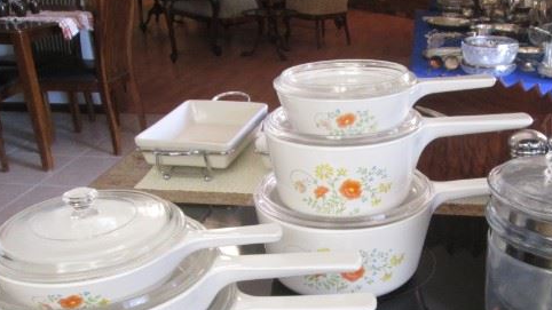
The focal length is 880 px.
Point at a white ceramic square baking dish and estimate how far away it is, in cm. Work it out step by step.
Location: (203, 132)
Edge pixels: (138, 146), (266, 114)
Span in pixels = √((266 - 138)² + (146 - 114)²) = 132 px
Actual span ≈ 21.3 cm
Distance from the camera = focal length × actual span / span in pixels = 880 × 21.3 / 132 = 142.0 cm
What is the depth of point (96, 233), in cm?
79.9
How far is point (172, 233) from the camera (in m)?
0.81
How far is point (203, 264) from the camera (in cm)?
83.9
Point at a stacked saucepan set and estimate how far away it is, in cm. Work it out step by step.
Location: (361, 167)
Edge pixels: (308, 293), (402, 66)
Span in pixels = √((402 - 308)² + (293 - 66)²) = 246 px
Actual span ≈ 25.6 cm
Distance from the camera = focal length × actual span / span in pixels = 880 × 25.6 / 246 = 91.6 cm
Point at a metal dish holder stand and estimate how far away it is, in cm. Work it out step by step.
Location: (202, 153)
Edge pixels: (162, 177), (250, 97)
Span in pixels = √((250 - 162)² + (177 - 97)²) = 119 px
Actual span ≈ 17.2 cm
Distance from the camera = focal length × actual span / span in pixels = 880 × 17.2 / 119 = 127.2 cm
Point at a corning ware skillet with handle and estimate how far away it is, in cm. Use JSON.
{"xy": [97, 247], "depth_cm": 79.0}
